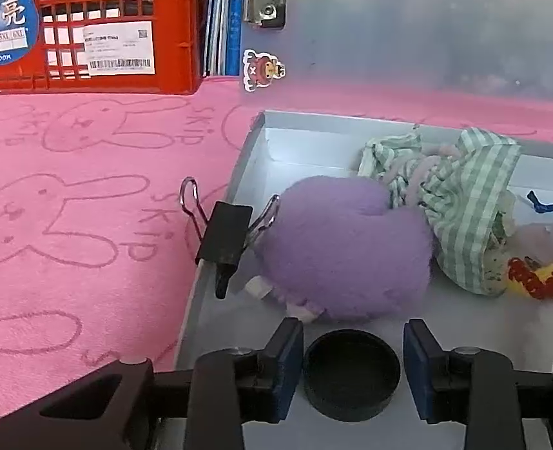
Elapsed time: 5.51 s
Is the red crate at (38, 13) at a shallower depth than the spot at (172, 286)? (yes/no)
=> No
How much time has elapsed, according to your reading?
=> 5.51 s
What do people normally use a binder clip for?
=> It is used to hold sheets of paper together.
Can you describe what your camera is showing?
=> I see a pale grey bin holding a fuzzy purple item and other soft things, with a clip on its rim, set on a pink patterned cloth, and my dark gripper at the bottom of the view.
